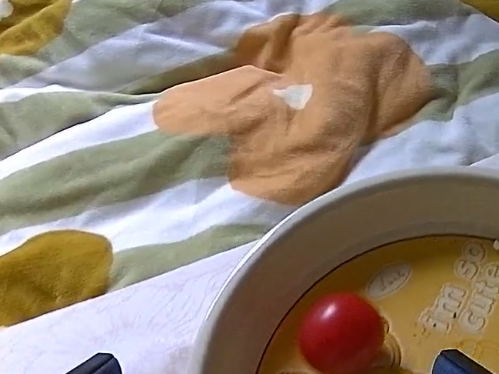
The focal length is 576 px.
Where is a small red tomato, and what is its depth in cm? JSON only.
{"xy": [341, 333], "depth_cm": 20.8}
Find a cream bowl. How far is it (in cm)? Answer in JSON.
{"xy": [454, 189], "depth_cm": 23.8}
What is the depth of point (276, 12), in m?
0.644
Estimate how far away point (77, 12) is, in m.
0.648
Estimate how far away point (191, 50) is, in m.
0.625
